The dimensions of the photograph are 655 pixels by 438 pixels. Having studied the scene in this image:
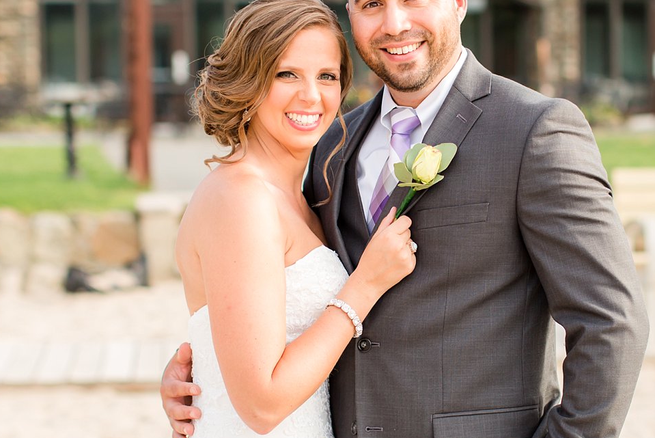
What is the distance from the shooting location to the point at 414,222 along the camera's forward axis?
7.30ft

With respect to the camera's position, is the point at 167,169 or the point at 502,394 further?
the point at 167,169

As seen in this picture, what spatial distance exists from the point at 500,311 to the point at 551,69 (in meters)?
21.8

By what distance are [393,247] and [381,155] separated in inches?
14.4

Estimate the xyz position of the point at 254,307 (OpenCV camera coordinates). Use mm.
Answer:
(-153, 187, 2123)

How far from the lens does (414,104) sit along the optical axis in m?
2.39

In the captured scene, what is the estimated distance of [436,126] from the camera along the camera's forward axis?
2.27 meters

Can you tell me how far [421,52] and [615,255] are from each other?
2.09 ft

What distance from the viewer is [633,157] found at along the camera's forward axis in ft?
42.5

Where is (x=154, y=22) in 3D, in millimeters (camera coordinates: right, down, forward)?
(-3969, -4517, 23260)

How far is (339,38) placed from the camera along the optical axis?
2.34 m

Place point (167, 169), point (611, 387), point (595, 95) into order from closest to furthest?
point (611, 387) < point (167, 169) < point (595, 95)

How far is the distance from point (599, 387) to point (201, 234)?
92cm

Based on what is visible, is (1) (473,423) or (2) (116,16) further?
(2) (116,16)

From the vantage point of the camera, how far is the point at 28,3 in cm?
2257

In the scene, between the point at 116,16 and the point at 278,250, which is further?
the point at 116,16

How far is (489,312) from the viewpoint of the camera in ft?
7.27

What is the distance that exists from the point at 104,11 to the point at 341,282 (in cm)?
2215

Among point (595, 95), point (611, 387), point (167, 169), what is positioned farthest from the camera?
point (595, 95)

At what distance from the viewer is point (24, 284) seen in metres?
8.65

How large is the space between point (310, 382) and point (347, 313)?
170 mm

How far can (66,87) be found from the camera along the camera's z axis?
23.3 m

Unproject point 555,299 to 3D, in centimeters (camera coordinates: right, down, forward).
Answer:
(49, 17, 212)
